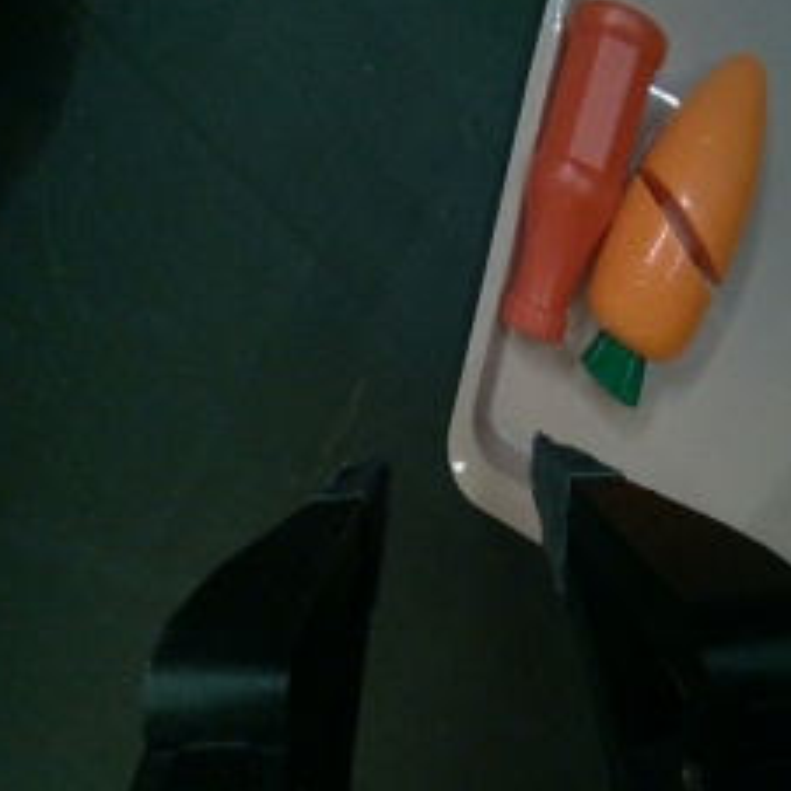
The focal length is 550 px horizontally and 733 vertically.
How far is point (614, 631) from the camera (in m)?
0.112
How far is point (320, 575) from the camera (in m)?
0.086
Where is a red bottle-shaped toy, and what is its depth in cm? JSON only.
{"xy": [614, 57], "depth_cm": 16.0}
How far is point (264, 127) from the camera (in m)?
0.201
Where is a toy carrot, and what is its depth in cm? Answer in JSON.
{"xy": [673, 236], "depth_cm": 16.1}
